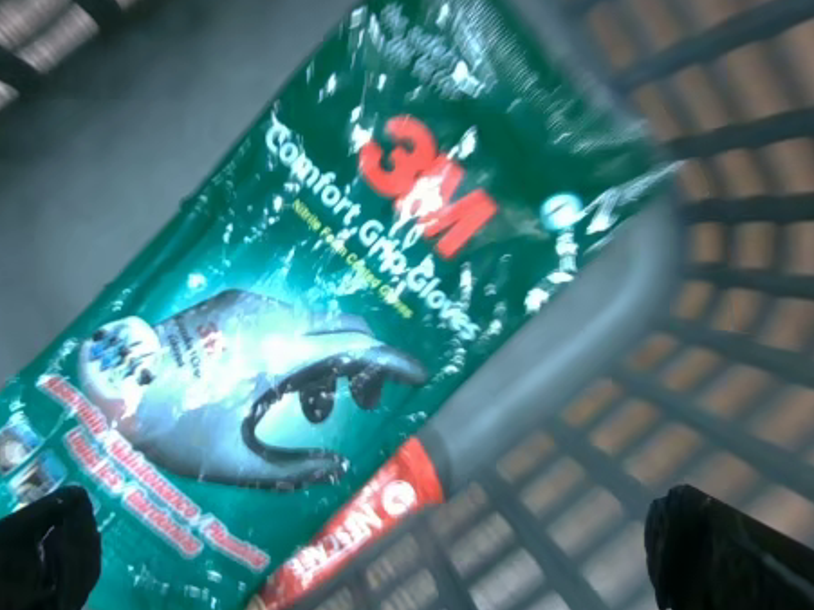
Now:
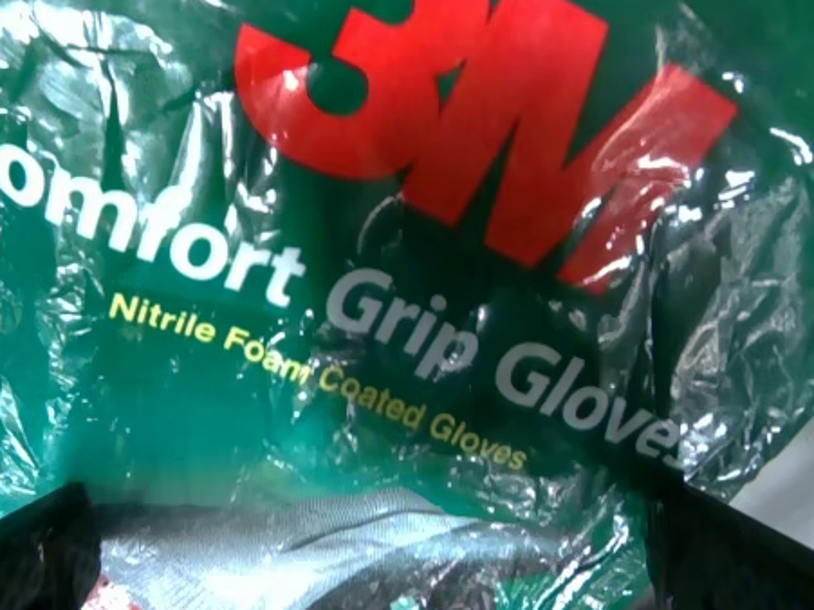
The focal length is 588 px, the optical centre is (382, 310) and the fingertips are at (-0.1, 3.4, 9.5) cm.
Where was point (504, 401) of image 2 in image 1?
[408, 286]
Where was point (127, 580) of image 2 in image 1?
[228, 331]
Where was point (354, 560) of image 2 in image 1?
[329, 350]
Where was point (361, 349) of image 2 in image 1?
[366, 251]
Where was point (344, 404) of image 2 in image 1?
[352, 270]
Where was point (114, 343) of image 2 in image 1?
[285, 217]
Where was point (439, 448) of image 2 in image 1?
[374, 299]
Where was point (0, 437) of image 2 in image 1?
[218, 243]
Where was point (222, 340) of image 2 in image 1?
[321, 230]
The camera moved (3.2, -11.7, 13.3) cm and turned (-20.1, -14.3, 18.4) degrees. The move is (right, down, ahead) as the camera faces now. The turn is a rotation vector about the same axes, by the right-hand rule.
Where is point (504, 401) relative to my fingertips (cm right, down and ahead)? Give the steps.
Same point in image 1: (408, 286)
Lens distortion: small
With the camera's turn undone = (408, 286) rotated by (20.1, 14.3, -18.4) degrees = (521, 30)
Disparity in y = 30 - 401 = -371 px
Pixels from centre = 30 - 310 = -280 px
Depth = (focal length * move down - pixels from centre * move ahead) / disparity = (588 * (-11.7) - (-280) * 13.3) / (-371) = (-6879.6 - (-3724)) / (-371) = -3155.6 / (-371) = 8.5 cm
Right of the camera = (x - centre x) * depth / focal length = (504 - 382) * 8.5 / 588 = 1.8 cm
Down from the camera = (y - centre y) * depth / focal length = (401 - 310) * 8.5 / 588 = 1.3 cm
From the fingertips = (right, down, depth) - fingertips = (1.8, 1.3, 8.5) - (-0.1, 3.4, 9.5) = (1.9, -2.1, -1.0) cm
Would the fingertips close on that exact spot? no
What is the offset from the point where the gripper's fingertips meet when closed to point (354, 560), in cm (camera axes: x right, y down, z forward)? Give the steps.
Same point in image 1: (329, 350)
Lens distortion: small
With the camera's turn undone = (329, 350) rotated by (20.1, 14.3, -18.4) degrees = (458, 132)
Disparity in y = 132 - 560 = -428 px
Pixels from centre = 132 - 310 = -178 px
Depth = (focal length * move down - pixels from centre * move ahead) / disparity = (588 * (-11.7) - (-178) * 13.3) / (-428) = (-6879.6 - (-2367.4)) / (-428) = -4512.2 / (-428) = 10.5 cm
Right of the camera = (x - centre x) * depth / focal length = (354 - 382) * 10.5 / 588 = -0.5 cm
Down from the camera = (y - centre y) * depth / focal length = (560 - 310) * 10.5 / 588 = 4.5 cm
From the fingertips = (right, down, depth) - fingertips = (-0.5, 4.5, 10.5) - (-0.1, 3.4, 9.5) = (-0.4, 1.1, 1.0) cm
Would the fingertips close on that exact spot? maybe
